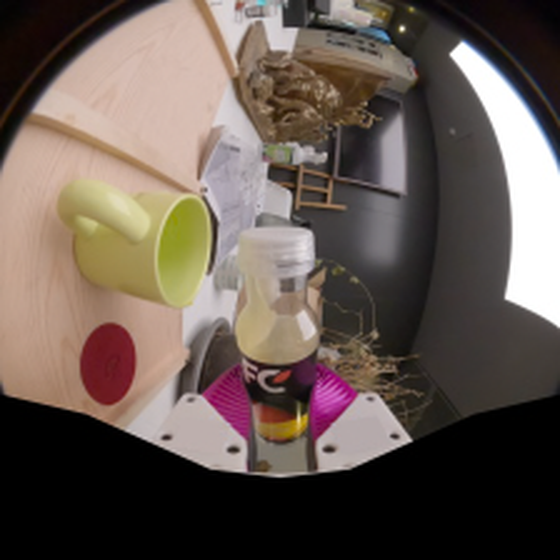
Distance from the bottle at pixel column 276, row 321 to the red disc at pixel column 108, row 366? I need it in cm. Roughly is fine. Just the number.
19

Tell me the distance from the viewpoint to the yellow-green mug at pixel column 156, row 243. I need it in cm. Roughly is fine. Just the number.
10

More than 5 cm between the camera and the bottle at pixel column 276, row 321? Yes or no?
yes

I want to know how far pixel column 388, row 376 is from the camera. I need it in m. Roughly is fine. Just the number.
2.47

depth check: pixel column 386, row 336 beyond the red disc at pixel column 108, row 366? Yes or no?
yes

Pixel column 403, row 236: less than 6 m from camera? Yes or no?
yes

